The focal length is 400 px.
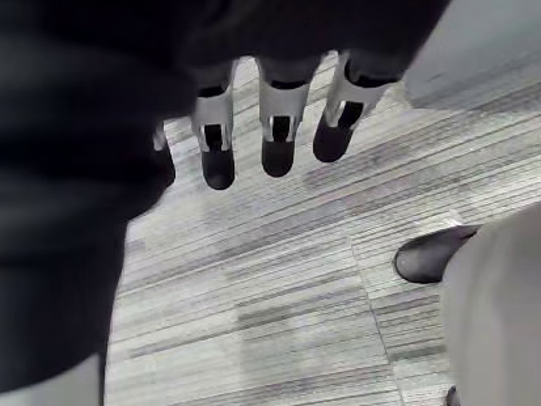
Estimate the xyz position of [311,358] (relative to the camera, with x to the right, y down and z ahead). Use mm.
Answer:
(61, 235, 587)

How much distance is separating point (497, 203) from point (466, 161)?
0.06m

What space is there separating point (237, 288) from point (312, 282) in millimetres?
124

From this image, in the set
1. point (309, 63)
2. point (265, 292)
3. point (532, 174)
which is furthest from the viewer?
point (265, 292)

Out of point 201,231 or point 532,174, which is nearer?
point 532,174

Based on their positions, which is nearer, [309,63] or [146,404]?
[309,63]

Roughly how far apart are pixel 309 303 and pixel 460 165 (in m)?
0.27

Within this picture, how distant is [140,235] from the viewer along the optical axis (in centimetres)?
70.3

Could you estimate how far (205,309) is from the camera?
0.65 metres

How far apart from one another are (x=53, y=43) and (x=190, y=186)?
0.64 m

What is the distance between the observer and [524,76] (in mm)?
530

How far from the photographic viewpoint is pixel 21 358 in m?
0.05

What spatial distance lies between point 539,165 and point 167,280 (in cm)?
55.5

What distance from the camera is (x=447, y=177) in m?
0.55

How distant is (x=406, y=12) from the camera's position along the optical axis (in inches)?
3.12

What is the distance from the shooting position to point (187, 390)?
2.132ft

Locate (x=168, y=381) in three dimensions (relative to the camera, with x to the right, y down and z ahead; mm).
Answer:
(-182, 319, 665)

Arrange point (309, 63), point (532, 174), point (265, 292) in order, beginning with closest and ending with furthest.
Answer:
1. point (309, 63)
2. point (532, 174)
3. point (265, 292)

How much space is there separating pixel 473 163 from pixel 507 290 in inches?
14.92

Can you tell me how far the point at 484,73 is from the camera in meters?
0.54

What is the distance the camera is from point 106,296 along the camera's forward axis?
0.06 m

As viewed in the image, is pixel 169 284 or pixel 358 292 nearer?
pixel 358 292

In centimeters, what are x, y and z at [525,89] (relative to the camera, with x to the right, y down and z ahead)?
(30.1, -13.1, 52.9)
